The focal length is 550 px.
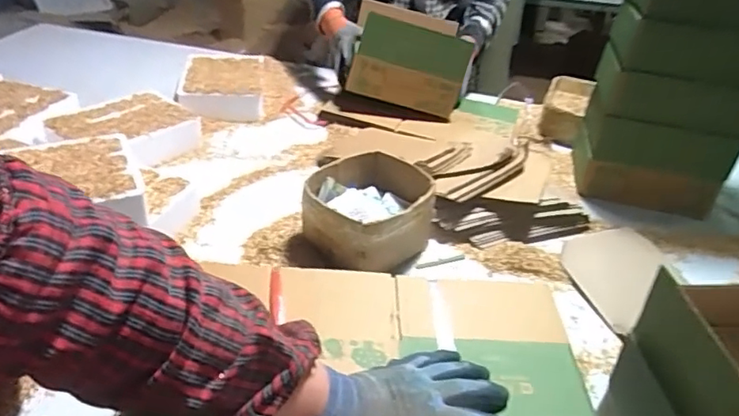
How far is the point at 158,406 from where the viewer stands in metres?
0.383

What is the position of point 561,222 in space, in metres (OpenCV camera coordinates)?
(0.350, 0.027, 1.005)

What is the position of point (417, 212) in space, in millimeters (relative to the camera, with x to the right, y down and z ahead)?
(73, 7, 846)

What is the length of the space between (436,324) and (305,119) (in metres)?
0.818

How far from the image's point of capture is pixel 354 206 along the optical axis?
3.023 ft

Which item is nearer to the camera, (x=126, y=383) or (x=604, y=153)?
(x=126, y=383)

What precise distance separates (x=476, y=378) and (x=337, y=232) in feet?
1.193

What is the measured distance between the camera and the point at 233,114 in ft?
4.100

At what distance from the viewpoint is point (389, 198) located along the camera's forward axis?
0.941m

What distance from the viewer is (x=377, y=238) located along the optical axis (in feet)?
2.620

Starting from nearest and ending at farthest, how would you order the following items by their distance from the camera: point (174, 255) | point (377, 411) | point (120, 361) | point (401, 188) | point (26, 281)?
point (26, 281) → point (120, 361) → point (174, 255) → point (377, 411) → point (401, 188)

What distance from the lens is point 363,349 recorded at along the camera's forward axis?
0.555 m

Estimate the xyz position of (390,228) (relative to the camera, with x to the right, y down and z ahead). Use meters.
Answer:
(0.030, 0.029, 0.796)

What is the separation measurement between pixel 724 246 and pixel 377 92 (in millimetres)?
754

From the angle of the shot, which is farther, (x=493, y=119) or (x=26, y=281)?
(x=493, y=119)

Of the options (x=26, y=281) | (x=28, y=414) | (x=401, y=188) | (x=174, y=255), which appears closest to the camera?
(x=26, y=281)

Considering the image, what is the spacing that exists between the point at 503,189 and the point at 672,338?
0.501 meters

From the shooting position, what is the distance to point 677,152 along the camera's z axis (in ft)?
3.374

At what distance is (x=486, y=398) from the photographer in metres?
0.503

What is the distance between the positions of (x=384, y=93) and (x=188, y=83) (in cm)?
44.2

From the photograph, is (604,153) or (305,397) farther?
(604,153)

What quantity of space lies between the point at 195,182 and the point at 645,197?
0.876 meters

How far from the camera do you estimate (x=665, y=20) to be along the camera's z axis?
0.925 m
